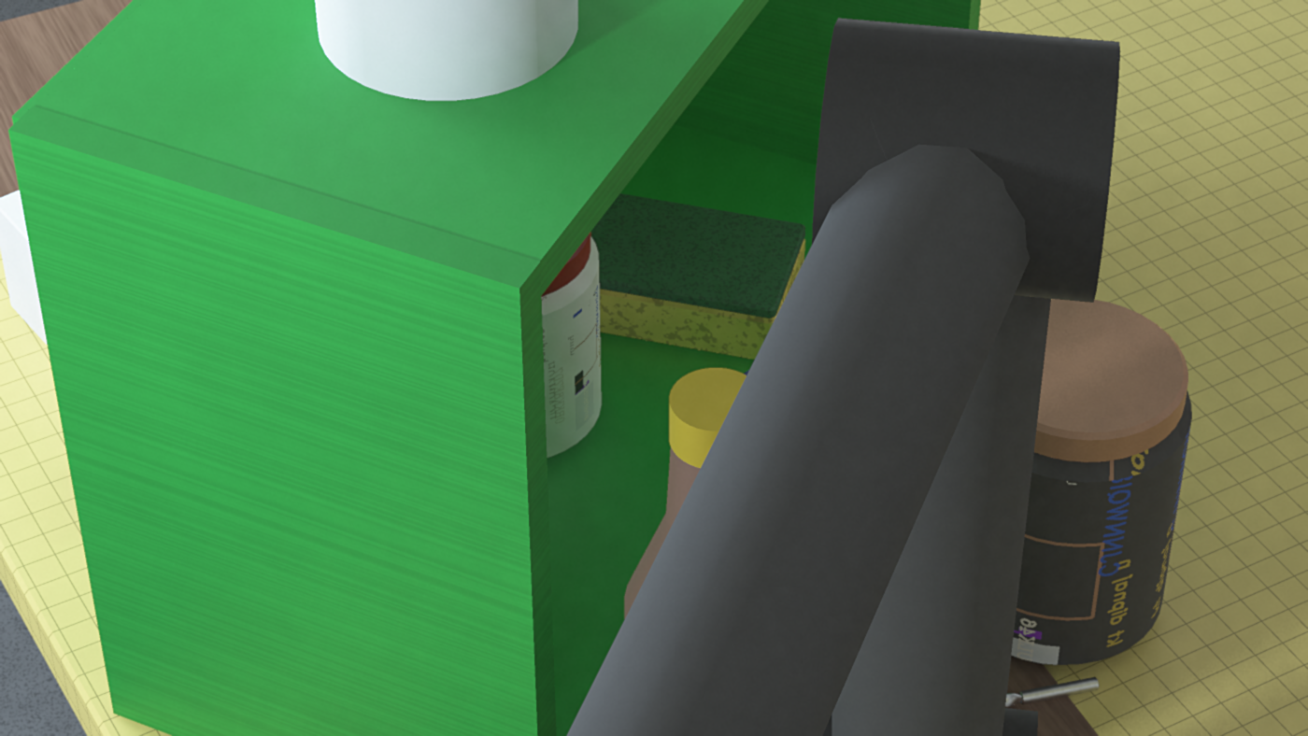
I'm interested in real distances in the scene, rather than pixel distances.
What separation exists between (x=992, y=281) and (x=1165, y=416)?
34.9 centimetres

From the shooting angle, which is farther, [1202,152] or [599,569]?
[1202,152]

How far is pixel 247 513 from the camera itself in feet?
3.456

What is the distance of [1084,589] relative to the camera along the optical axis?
1153mm

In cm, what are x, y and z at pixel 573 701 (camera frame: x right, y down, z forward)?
(-3.1, 12.8, 115.7)

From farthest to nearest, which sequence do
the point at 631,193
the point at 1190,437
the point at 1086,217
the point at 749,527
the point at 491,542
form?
the point at 631,193
the point at 1190,437
the point at 491,542
the point at 1086,217
the point at 749,527

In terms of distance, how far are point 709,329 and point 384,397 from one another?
334 mm

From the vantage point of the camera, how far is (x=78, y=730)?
208.5 centimetres

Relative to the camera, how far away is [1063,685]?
1.174 meters

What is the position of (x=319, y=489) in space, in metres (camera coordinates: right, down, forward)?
(-0.114, 0.041, 1.027)

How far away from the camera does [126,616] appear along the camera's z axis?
1126 millimetres

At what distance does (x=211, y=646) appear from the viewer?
3.653 feet

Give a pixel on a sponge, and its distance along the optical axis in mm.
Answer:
[693,274], 1297 mm

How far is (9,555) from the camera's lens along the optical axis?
4.054 feet

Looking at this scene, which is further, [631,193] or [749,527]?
[631,193]

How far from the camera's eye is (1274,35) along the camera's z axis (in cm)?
150.5

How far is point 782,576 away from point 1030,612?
0.475 metres
